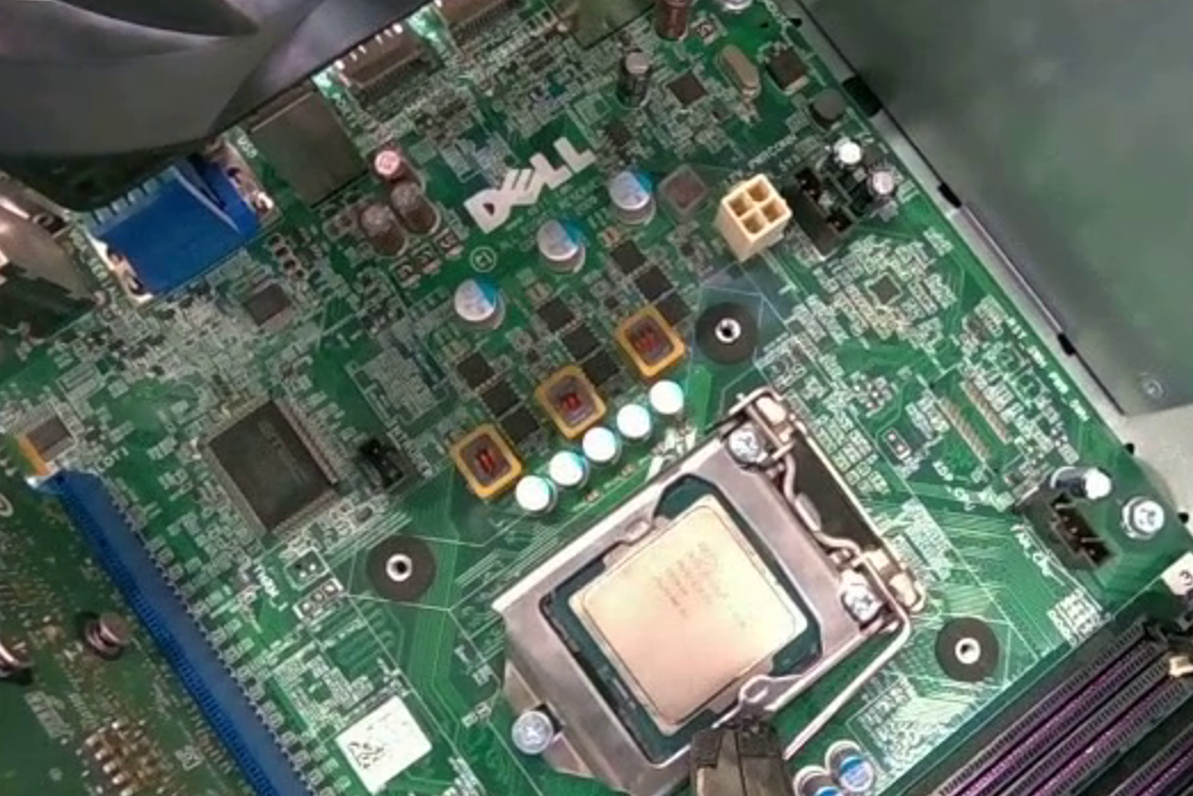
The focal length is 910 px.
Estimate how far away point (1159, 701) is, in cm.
16.8
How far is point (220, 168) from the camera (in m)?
0.17
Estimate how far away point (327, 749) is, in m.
0.16
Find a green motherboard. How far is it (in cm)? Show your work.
Location: (334, 339)
Endpoints: (250, 698), (913, 181)
Size in the image = √((913 − 250)² + (698 − 181)²) = 841 px
True size ≈ 16.1 cm
Distance from the camera = focal length × true size ÷ size in the image = 910 × 16.1 ÷ 841 = 17.4 cm
